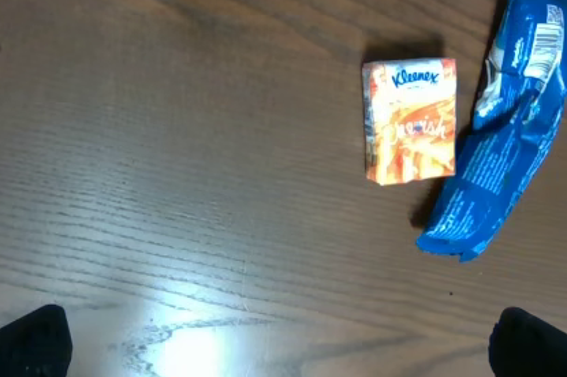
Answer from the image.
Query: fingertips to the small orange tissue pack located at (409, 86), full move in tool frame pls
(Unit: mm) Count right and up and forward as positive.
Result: (78, 4, 186)
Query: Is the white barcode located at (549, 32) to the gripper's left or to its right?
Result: right
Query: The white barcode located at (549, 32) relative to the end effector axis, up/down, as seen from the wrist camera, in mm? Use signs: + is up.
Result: 32
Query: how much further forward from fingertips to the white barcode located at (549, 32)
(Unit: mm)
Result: 209
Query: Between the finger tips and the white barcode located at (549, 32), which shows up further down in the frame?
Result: the finger tips
